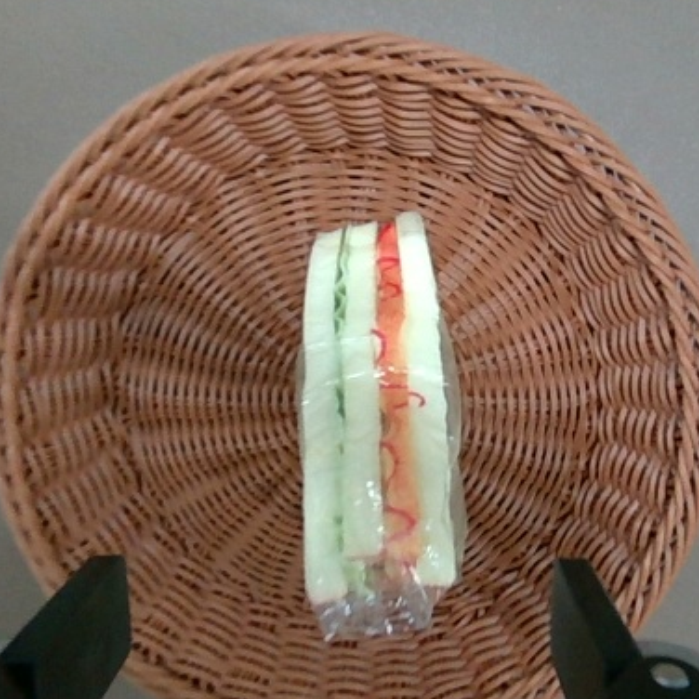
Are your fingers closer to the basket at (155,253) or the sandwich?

The sandwich

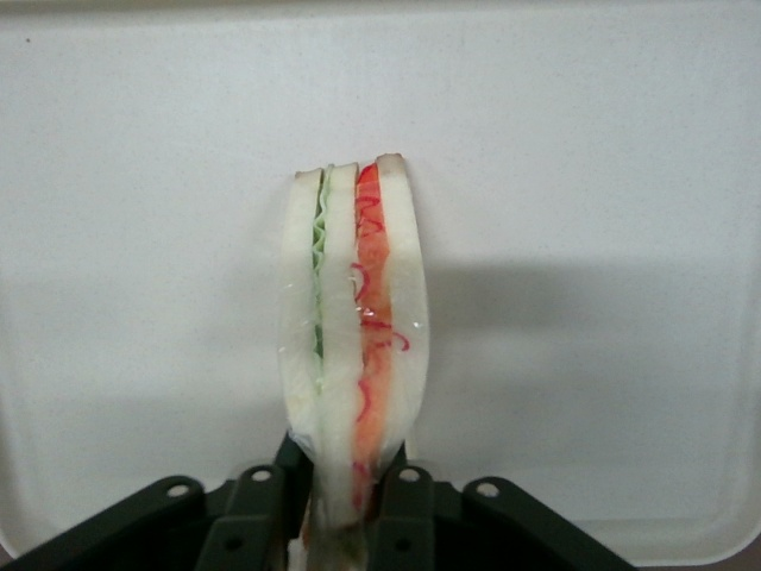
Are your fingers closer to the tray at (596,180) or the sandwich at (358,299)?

The sandwich

